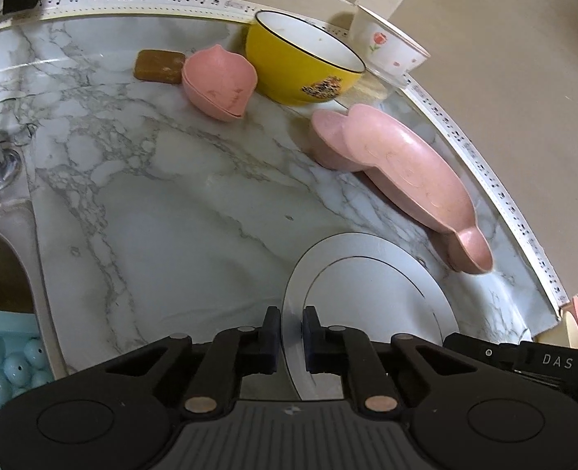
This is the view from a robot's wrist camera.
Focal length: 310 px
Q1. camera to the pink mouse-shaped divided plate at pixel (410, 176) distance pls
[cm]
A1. Roughly 34.1 centimetres.

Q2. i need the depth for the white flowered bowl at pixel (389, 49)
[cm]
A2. Roughly 29.0 centimetres.

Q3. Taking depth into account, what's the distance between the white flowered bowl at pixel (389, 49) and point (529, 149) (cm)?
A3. Roughly 20.8 centimetres.

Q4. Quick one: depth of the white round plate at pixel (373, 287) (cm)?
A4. Roughly 19.8 centimetres.

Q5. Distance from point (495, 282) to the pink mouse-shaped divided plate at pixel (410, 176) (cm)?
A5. Roughly 17.6 centimetres.

